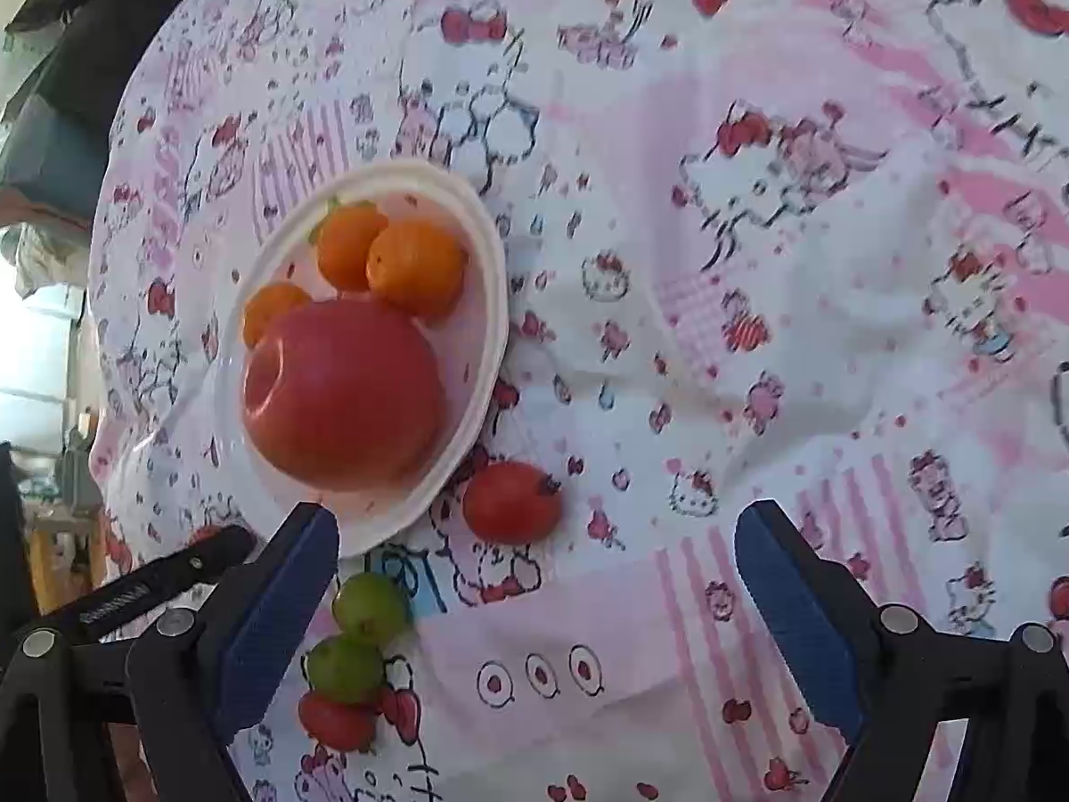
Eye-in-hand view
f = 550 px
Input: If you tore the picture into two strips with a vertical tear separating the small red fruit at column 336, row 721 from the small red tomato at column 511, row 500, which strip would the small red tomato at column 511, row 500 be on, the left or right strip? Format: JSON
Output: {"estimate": "right"}
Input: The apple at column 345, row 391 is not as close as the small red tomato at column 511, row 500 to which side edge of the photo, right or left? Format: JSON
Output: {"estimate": "right"}
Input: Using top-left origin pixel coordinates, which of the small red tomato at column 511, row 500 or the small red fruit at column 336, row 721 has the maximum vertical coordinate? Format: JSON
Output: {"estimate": "the small red fruit"}
